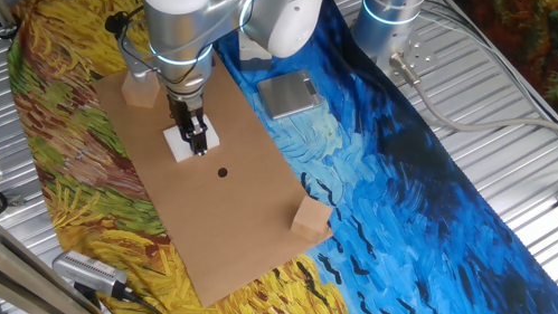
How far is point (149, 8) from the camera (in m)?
0.724
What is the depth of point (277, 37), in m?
0.753
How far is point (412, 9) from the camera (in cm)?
105.5
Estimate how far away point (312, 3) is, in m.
0.735
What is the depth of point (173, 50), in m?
0.777
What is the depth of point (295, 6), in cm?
72.6
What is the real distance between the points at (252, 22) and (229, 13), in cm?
3.6
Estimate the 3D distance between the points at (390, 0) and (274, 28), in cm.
39.0
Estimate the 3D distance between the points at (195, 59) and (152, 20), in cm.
9.5
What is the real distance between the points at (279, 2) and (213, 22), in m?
0.103
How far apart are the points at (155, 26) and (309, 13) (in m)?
0.222
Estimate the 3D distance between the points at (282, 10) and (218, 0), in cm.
9.2
